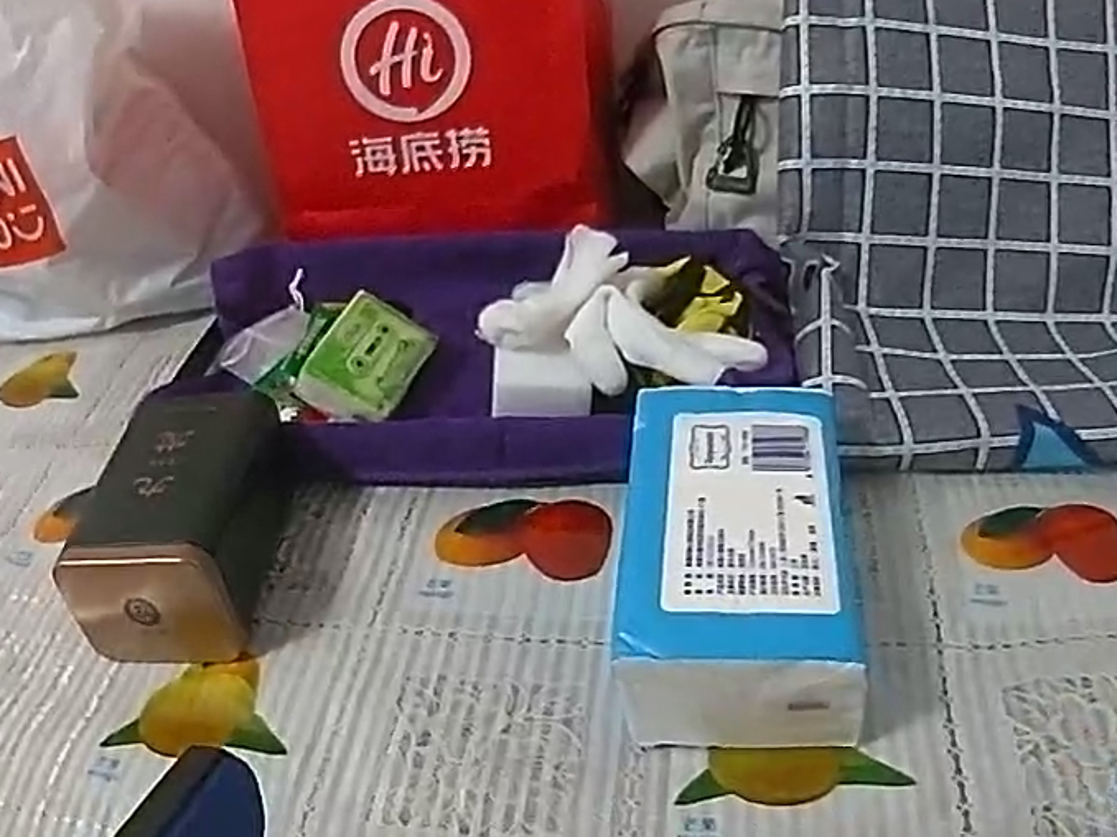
Q1. Estimate the real-world distance between the red paper bag located at (422,18) and the purple cloth located at (440,435). Answer in a sentence.
A1. From the red paper bag located at (422,18) to the purple cloth located at (440,435) it is 10.9 inches.

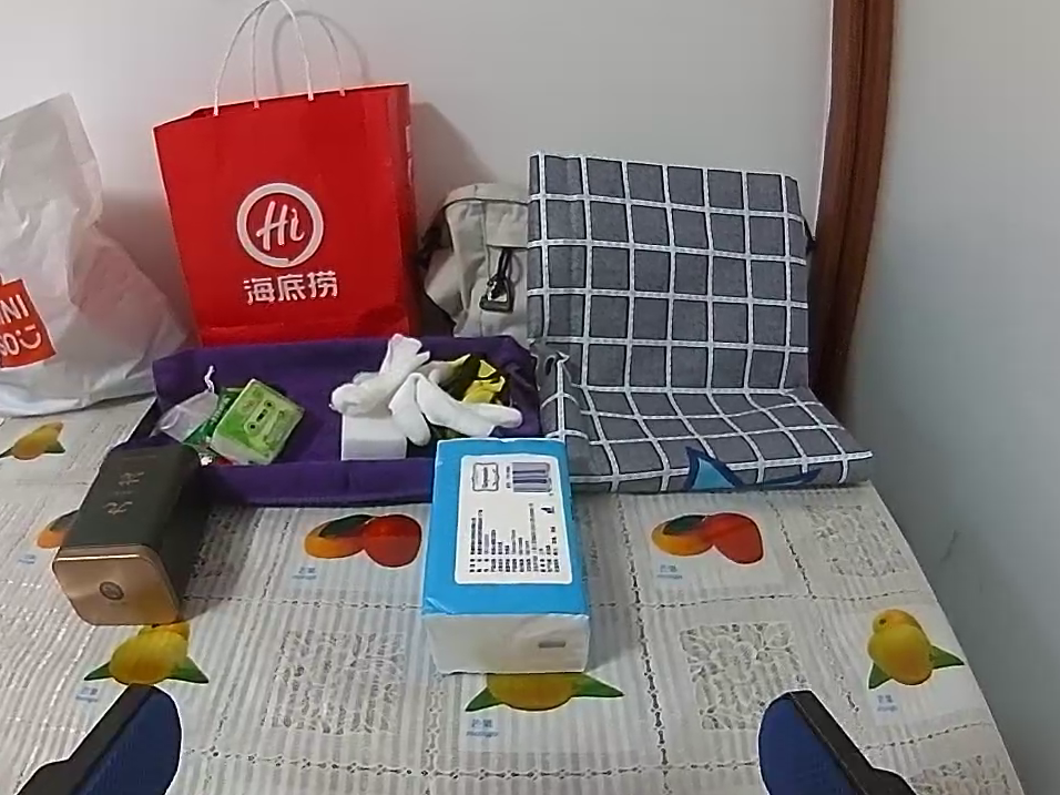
Q2. Estimate the real-world distance between the purple cloth located at (305,475) and the blue tissue box located at (502,584). Answer in a sentence.
A2. From the purple cloth located at (305,475) to the blue tissue box located at (502,584) it is 7.7 inches.

